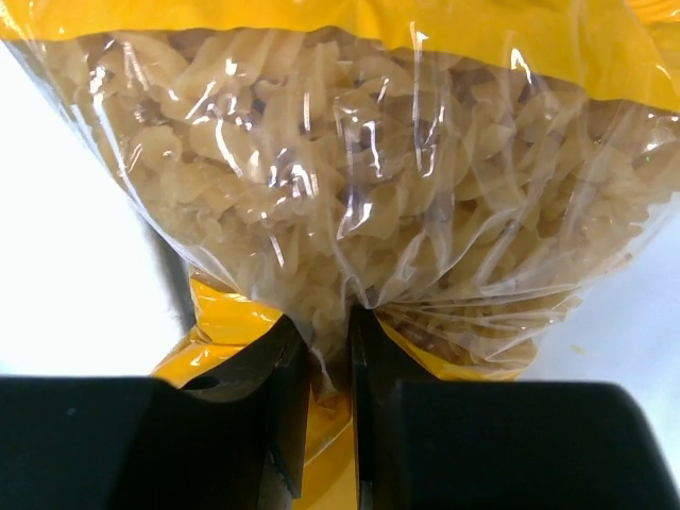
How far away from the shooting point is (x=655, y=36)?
11.3cm

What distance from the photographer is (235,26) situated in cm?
11.8

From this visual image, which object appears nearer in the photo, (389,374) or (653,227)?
(389,374)

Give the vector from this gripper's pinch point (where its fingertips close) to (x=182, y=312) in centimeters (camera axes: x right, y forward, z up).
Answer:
(-8.7, 8.3, -1.5)

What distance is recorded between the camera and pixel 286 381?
0.077 m

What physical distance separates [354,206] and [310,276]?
0.077 feet

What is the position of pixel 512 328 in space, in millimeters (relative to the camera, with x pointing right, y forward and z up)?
(58, 147, -27)

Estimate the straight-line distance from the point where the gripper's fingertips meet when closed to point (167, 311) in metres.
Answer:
0.130

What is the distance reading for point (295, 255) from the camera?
119 mm

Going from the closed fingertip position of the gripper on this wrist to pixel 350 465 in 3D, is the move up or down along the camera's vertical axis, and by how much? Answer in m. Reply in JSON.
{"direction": "down", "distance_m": 0.046}

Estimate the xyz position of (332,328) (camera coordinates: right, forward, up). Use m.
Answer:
(-0.005, 0.116, -0.021)

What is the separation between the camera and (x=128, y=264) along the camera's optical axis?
223 millimetres

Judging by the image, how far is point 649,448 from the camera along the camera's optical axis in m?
0.032

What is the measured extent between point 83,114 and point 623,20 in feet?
0.504

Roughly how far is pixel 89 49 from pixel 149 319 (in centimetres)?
16.4

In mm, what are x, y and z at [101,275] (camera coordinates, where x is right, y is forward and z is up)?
(-141, 235, -13)

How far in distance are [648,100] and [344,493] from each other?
0.147m

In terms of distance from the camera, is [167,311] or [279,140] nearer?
[279,140]

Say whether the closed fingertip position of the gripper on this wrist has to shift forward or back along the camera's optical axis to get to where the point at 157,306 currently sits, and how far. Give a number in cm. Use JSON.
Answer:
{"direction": "forward", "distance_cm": 8.5}

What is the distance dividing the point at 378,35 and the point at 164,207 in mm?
79

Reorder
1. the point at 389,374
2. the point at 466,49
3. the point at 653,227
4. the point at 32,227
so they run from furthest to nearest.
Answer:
the point at 32,227 > the point at 653,227 > the point at 466,49 > the point at 389,374

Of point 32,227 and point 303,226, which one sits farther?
point 32,227

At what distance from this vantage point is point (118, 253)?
0.221m

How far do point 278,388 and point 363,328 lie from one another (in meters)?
0.040

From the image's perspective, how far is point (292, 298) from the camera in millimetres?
119

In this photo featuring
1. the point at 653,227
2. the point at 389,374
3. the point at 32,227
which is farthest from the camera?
the point at 32,227

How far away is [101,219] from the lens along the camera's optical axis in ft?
0.694
